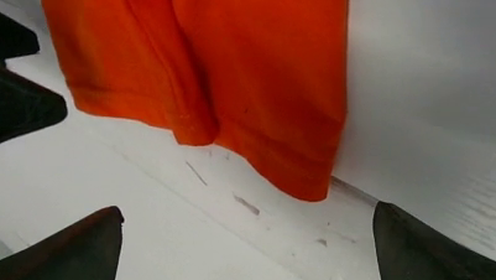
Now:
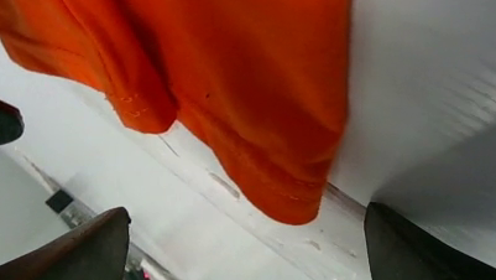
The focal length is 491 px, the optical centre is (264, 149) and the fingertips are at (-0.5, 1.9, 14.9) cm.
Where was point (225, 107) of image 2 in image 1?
[259, 114]
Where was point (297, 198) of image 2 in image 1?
[311, 177]
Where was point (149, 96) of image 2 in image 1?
[201, 115]
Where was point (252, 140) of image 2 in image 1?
[278, 138]
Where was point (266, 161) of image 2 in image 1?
[288, 152]
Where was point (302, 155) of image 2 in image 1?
[315, 142]
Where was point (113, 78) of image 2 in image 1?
[177, 98]
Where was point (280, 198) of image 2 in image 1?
[298, 179]
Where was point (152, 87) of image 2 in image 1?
[203, 110]
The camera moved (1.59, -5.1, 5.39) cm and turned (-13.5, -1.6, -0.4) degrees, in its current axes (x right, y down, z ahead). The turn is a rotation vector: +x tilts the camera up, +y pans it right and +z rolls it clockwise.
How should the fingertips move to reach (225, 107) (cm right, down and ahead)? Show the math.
In image 1: (259, 114)
Lens distortion: small
Without the rotation = (259, 114) rotated by (13.5, 1.6, 0.4) degrees = (274, -7)
Parallax in y = -7 - 107 = -114 px
Pixels from centre = -7 - 149 = -156 px
Depth = (focal length · move down - pixels from centre · move ahead) / parallax = (491 · (-5.1) - (-156) · 5.39) / (-114) = (-2504.1 - (-840.84)) / (-114) = -1663.26 / (-114) = 14.6 cm
Right of the camera = (x - centre x) · depth / focal length = (225 - 264) · 14.6 / 491 = -1.2 cm
Down from the camera = (y - centre y) · depth / focal length = (107 - 149) · 14.6 / 491 = -1.2 cm
Offset = (right, down, depth) - fingertips = (-1.2, -1.2, 14.6) - (-0.5, 1.9, 14.9) = (-0.7, -3.1, -0.3) cm
Between the fingers? no
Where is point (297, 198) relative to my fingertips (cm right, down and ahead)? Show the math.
In image 1: (311, 177)
Lens distortion: small
Without the rotation = (311, 177) rotated by (13.5, 1.6, 0.4) degrees = (326, 61)
Parallax in y = 61 - 198 = -137 px
Pixels from centre = 61 - 149 = -88 px
Depth = (focal length · move down - pixels from centre · move ahead) / parallax = (491 · (-5.1) - (-88) · 5.39) / (-137) = (-2504.1 - (-474.32)) / (-137) = -2029.78 / (-137) = 14.8 cm
Right of the camera = (x - centre x) · depth / focal length = (297 - 264) · 14.8 / 491 = 1.0 cm
Down from the camera = (y - centre y) · depth / focal length = (198 - 149) · 14.8 / 491 = 1.5 cm
Offset = (right, down, depth) - fingertips = (1.0, 1.5, 14.8) - (-0.5, 1.9, 14.9) = (1.5, -0.4, -0.1) cm
Between the fingers? yes
